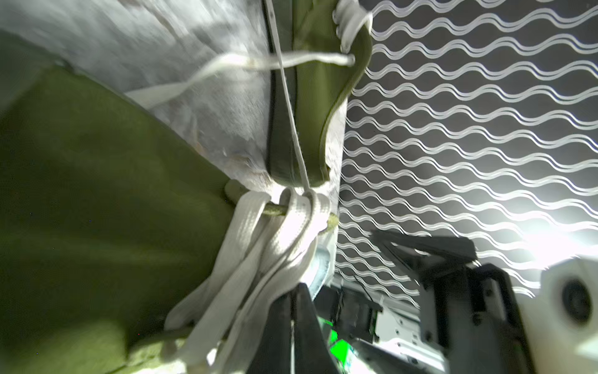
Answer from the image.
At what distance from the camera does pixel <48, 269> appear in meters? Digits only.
0.070

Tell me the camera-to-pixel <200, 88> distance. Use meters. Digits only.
0.137

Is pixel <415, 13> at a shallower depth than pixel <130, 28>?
no

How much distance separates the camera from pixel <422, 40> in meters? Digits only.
0.478

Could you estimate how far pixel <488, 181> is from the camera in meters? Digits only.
0.513

